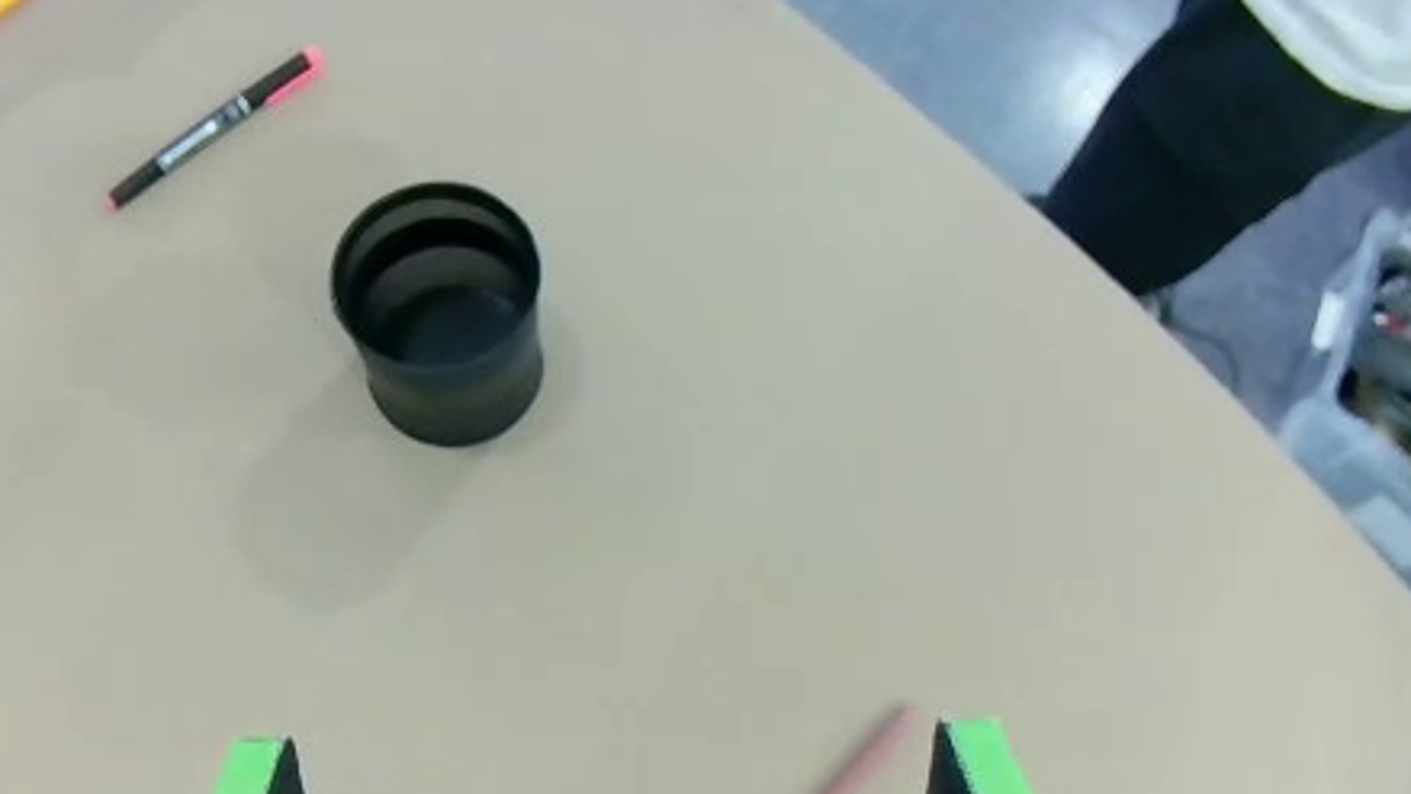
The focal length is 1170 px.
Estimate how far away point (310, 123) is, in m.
0.582
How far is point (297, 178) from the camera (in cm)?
57.1
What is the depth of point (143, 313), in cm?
54.6
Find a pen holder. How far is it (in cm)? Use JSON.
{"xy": [438, 268], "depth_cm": 51.8}
